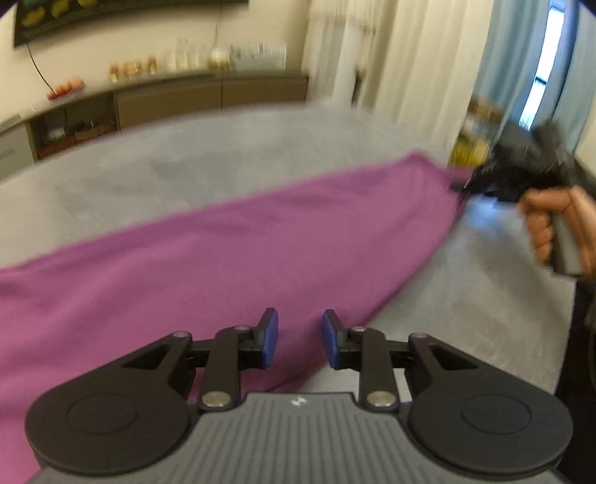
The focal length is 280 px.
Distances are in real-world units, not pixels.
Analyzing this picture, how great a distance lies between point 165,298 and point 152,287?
0.049ft

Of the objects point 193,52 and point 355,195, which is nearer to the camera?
point 355,195

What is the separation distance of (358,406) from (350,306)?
12.0cm

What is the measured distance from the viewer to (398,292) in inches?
8.23

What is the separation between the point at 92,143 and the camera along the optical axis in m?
0.362

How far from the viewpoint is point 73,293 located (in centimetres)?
15.7

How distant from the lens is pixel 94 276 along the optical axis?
6.75 inches

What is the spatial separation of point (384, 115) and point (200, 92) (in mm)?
1224

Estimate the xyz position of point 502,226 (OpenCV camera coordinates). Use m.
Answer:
(0.299, -0.040, 0.327)

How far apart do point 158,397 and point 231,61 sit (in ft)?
6.054

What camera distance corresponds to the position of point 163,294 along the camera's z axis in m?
0.171

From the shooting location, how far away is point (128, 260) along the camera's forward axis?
0.183 m

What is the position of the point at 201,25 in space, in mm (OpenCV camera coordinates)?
(-593, -1391, 1175)

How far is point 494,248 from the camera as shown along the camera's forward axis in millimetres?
280

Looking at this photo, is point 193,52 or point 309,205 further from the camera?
point 193,52

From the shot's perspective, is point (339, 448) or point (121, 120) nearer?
point (339, 448)

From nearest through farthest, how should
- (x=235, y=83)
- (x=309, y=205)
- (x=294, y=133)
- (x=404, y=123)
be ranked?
(x=309, y=205), (x=294, y=133), (x=235, y=83), (x=404, y=123)

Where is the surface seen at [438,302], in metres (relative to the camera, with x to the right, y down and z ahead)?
(0.114, 0.040, 0.205)

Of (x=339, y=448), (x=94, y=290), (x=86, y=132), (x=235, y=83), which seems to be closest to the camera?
(x=339, y=448)

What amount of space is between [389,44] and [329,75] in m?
0.490

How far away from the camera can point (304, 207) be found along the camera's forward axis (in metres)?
0.261

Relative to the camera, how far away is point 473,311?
0.664 ft

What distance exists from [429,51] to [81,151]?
179.8 cm
